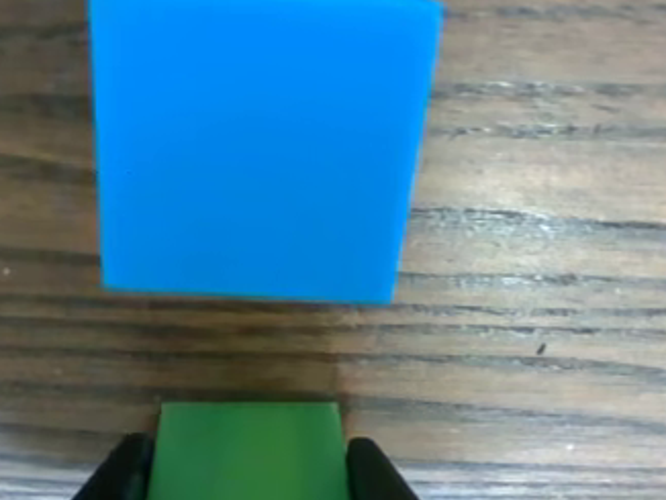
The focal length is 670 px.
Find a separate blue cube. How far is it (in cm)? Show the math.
Position in the image: (262, 62)
Edge pixels: (97, 120), (419, 139)
Apparent size = sqrt((419 - 97)^2 + (139 - 120)^2) = 323 px
Actual size: about 2.6 cm
Depth = focal length * actual size / apparent size = 670 * 2.6 / 323 = 5.4 cm
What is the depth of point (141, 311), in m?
0.09
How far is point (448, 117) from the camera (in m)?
0.08
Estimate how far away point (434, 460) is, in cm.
10.4
